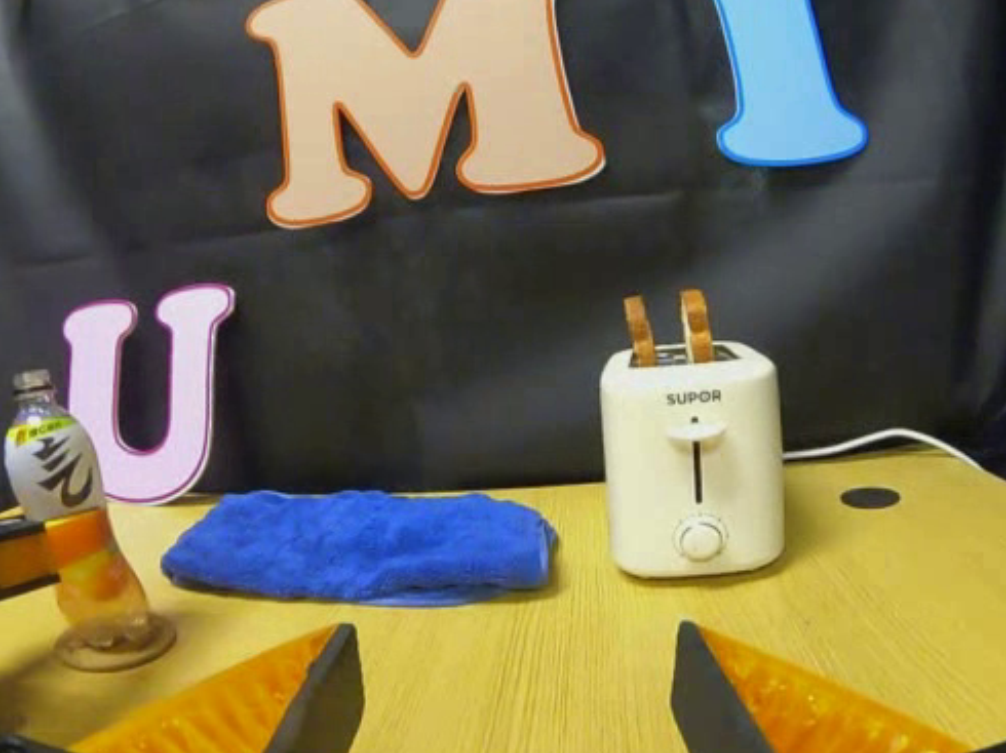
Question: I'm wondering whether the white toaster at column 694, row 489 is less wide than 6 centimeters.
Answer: no

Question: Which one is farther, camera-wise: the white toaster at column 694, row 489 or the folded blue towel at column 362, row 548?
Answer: the folded blue towel

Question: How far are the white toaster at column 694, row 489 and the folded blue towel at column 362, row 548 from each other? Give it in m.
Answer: 0.275 meters

